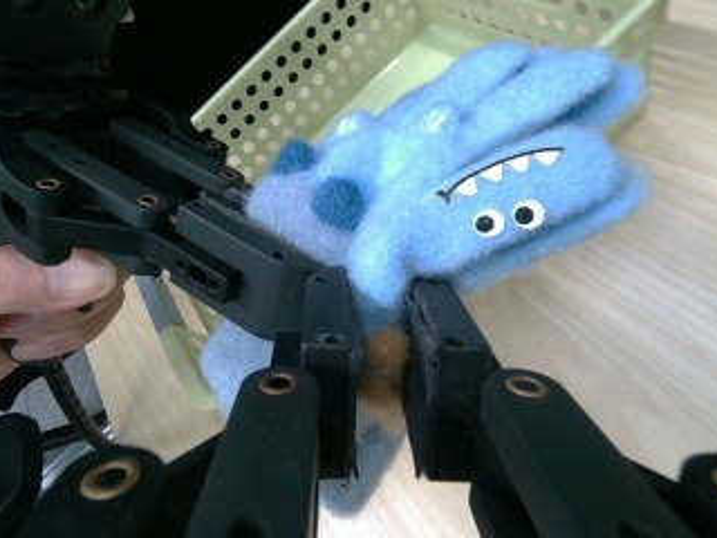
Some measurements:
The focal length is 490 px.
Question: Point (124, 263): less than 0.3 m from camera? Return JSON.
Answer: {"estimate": true}

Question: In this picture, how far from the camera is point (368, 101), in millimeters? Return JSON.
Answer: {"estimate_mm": 392}

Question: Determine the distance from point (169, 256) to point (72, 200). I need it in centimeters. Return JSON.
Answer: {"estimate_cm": 2.6}

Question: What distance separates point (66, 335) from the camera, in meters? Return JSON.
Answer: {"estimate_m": 0.175}

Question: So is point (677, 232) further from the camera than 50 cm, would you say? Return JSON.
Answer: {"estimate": false}

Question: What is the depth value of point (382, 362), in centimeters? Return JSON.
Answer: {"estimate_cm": 9.0}

